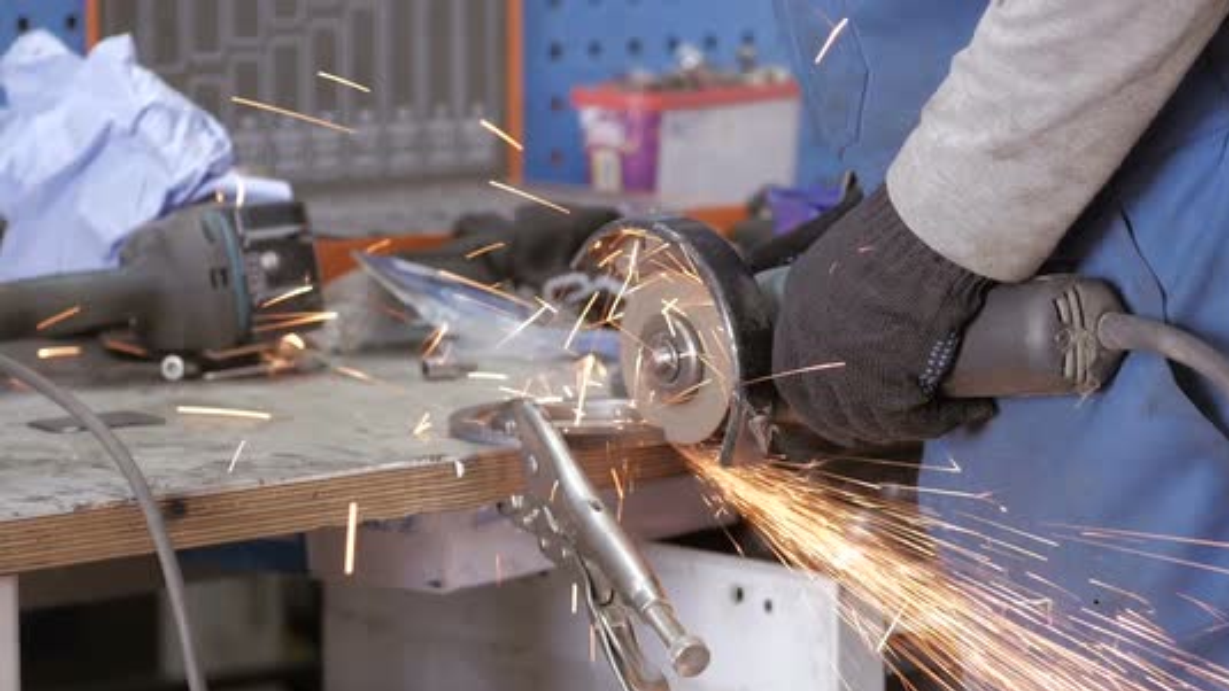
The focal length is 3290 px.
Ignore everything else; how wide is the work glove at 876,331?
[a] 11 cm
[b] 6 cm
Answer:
a
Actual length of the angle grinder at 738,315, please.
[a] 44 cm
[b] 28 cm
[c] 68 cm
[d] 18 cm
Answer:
b
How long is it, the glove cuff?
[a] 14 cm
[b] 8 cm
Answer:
b
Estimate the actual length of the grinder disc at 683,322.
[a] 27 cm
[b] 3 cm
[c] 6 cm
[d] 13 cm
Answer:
d
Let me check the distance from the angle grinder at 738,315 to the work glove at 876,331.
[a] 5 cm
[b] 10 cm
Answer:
b
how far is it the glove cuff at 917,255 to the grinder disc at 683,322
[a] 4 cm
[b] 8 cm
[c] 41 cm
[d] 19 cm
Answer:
d
